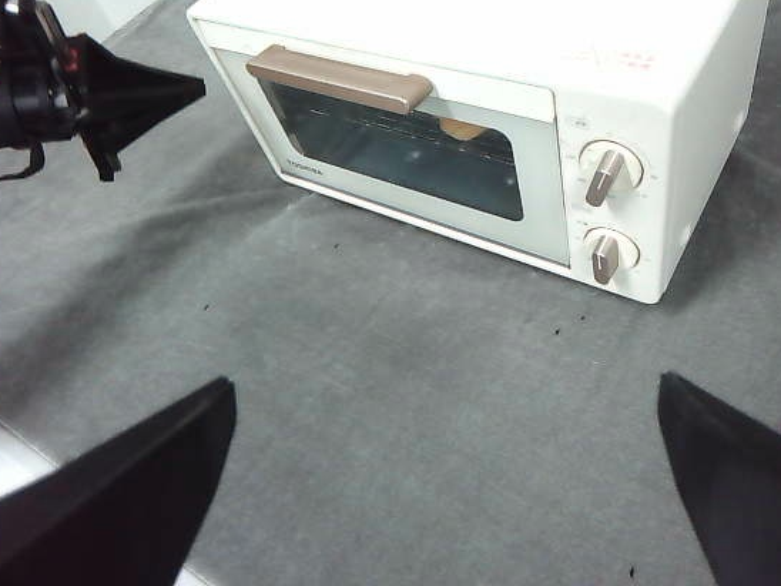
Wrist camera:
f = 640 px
How far does the beige handle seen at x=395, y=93 sit to either side of the jaws?
Left by 1.2 inches
Still short of the beige handle after the jaws advance 20 inches straight ahead? Write 1 for yes and 0 for no.
0
Using the camera on my hand, how far up or down is the beige handle from where I point?
Up by 0.6 inches
